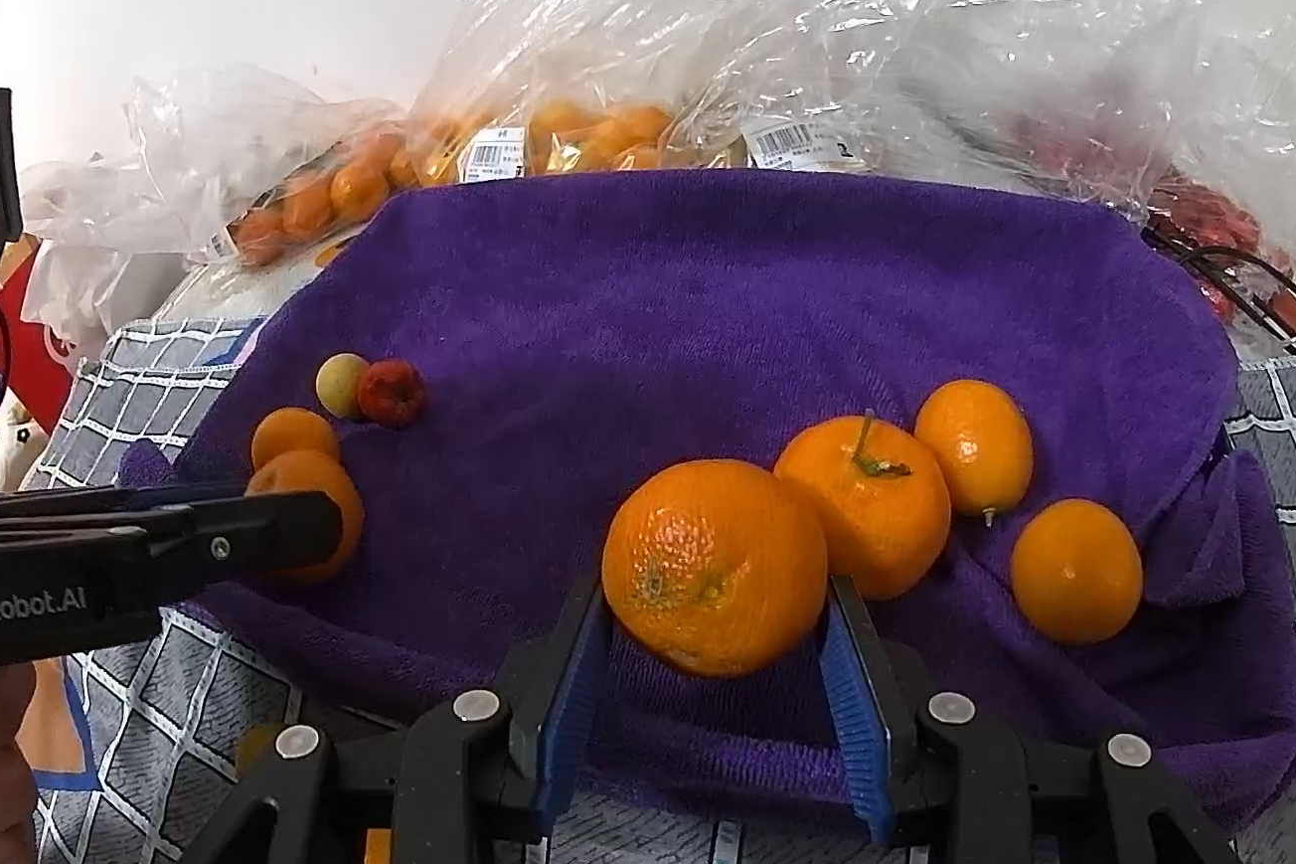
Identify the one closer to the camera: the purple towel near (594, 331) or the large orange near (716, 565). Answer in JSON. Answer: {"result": "large orange"}
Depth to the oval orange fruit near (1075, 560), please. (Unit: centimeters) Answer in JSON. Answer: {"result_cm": 11.5}
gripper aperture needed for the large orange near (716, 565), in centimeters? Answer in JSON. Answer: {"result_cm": 4.0}
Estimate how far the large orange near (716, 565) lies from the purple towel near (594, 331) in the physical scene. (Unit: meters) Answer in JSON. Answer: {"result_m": 0.139}
